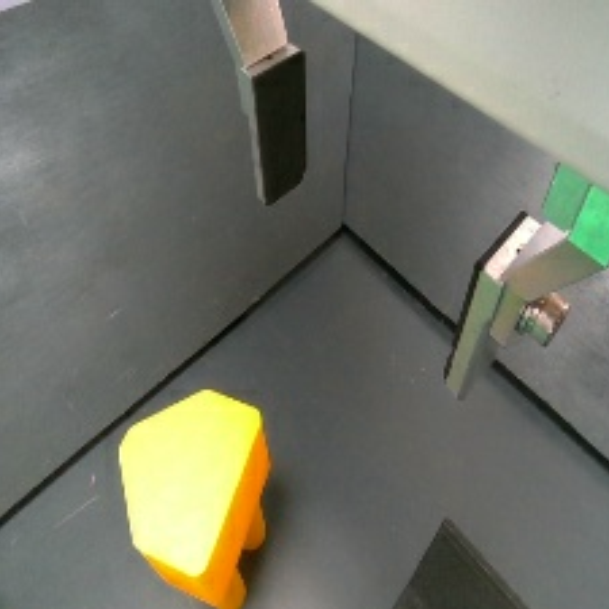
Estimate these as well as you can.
Operator: How broad is the peg? Answer in a sentence.
Robot: The width across the peg works out to 0.065 metres.
Operator: Looking at this photo, what's the depth of the peg? Answer in a sentence.
Robot: The distance from the camera to the peg comes out to 0.189 metres.
